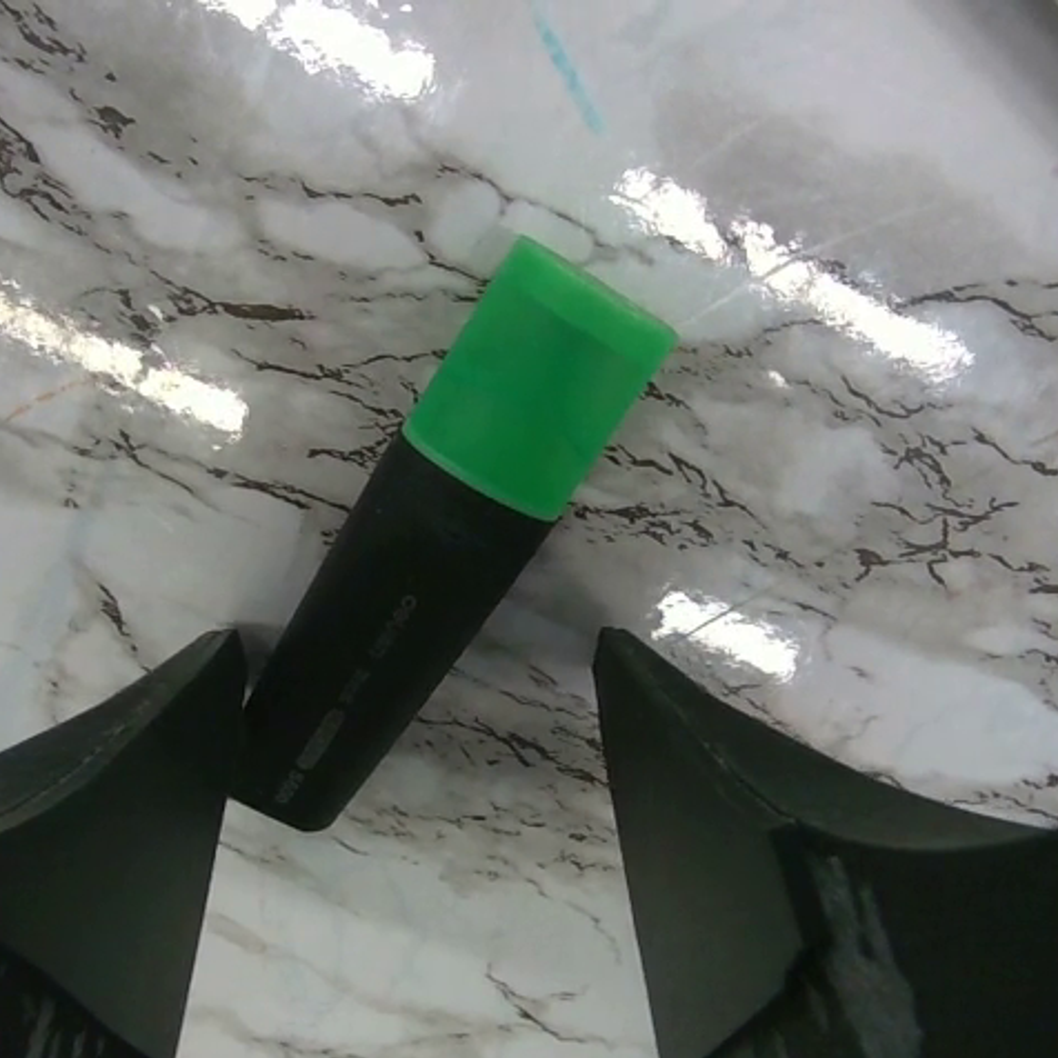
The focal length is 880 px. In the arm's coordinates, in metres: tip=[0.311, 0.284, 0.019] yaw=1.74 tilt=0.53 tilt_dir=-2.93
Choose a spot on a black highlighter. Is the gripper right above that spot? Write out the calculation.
Black highlighter: pixel (370, 656)
Where the gripper would land: (417, 653)
Offset right in the image ~ -0.006 m
Offset up in the image ~ 0.007 m
Image right, in the arm's axes = (cos(yaw), sin(yaw)) = (cos(1.74), sin(1.74)) = (-0.168, 0.986)
Image up, in the arm's axes = (-sin(yaw), cos(yaw)) = (-0.986, -0.168)
Move = offset right * image right + offset up * image up = -0.006 * (-0.168, 0.986) + 0.007 * (-0.986, -0.168) = (-0.006, -0.007) m
Goal = tip + move = (0.311, 0.284) + (-0.006, -0.007) = (0.305, 0.277) m
Distance to move = sqrt((-0.006)**2 + (-0.007)**2) = 0.009 m
Lined up (within 0.02 m)? 0.009 < 0.02, so yes
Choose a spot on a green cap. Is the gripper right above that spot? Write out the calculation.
Green cap: pixel (541, 374)
Where the gripper would land: (417, 653)
Offset right in the image ~ 0.020 m
Offset up in the image ~ 0.049 m
Image right, in the arm's axes = (cos(yaw), sin(yaw)) = (cos(1.74), sin(1.74)) = (-0.168, 0.986)
Image up, in the arm's axes = (-sin(yaw), cos(yaw)) = (-0.986, -0.168)
Move = offset right * image right + offset up * image up = 0.020 * (-0.168, 0.986) + 0.049 * (-0.986, -0.168) = (-0.052, 0.011) m
Goal = tip + move = (0.311, 0.284) + (-0.052, 0.011) = (0.259, 0.295) m
Distance to move = sqrt((-0.052)**2 + 0.011**2) = 0.053 m
Lined up (within 0.02 m)? 0.053 >= 0.02, so no
